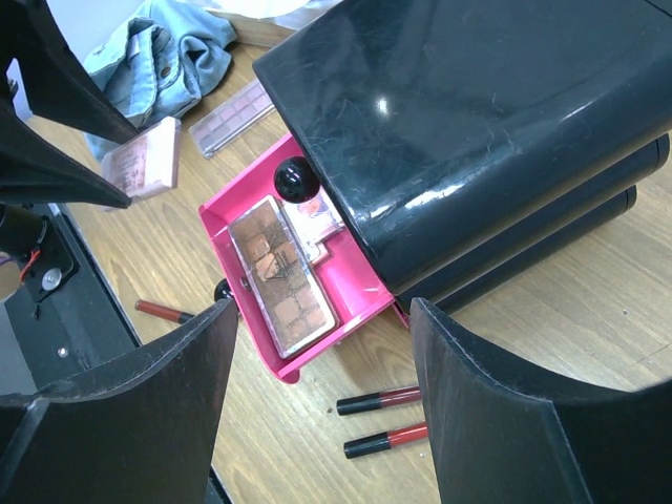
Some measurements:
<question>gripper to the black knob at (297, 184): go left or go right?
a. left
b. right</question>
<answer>a</answer>
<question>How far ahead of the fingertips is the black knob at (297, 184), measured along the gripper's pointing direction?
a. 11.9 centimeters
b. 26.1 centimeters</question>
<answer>a</answer>
